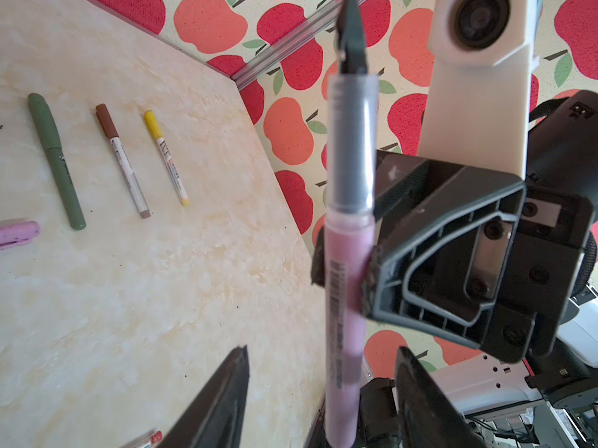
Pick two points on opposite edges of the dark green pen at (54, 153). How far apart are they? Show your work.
Actual span ≈ 13.8 cm
Endpoints: (34, 93), (81, 229)
Span in the image = sqrt((81 - 34)^2 + (229 - 93)^2) = 144 px
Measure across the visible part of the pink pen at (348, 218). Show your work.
Actual span ≈ 1.1 cm
Endpoints: (326, 218), (374, 219)
Span in the image = sqrt((374 - 326)^2 + (219 - 218)^2) = 48 px
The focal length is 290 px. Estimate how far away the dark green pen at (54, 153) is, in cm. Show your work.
Distance = focal length * actual span / span in the image = 290 * 13.8 / 144 = 27.8 cm
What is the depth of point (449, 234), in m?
0.089
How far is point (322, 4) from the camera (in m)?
0.757
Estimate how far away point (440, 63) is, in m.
0.132
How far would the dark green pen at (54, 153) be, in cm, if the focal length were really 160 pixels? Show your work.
Distance = focal length * actual span / span in the image = 160 * 13.8 / 144 = 15.3 cm
